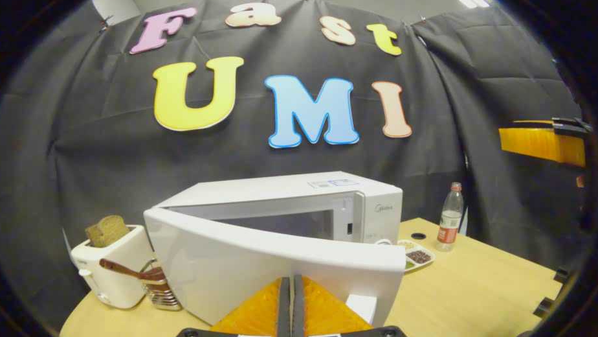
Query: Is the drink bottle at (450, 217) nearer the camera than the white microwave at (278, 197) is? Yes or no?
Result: No
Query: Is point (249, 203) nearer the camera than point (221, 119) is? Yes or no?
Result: Yes
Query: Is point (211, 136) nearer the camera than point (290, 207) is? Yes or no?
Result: No
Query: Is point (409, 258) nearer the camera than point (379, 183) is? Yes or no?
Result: No
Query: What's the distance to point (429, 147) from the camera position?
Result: Roughly 90.4 cm.
